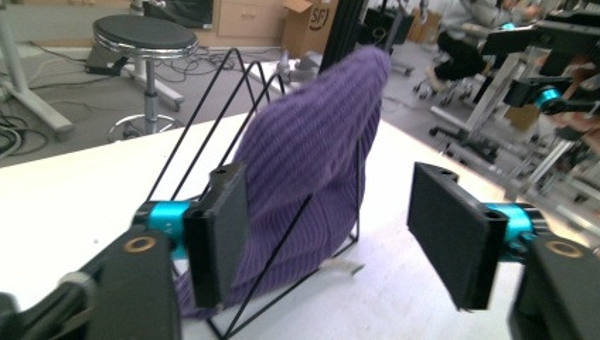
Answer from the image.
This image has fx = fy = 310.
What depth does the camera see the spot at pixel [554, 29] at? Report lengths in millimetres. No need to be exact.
264
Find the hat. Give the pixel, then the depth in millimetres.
[312, 163], 162 mm
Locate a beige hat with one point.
No beige hat visible
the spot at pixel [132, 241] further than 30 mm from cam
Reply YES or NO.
YES
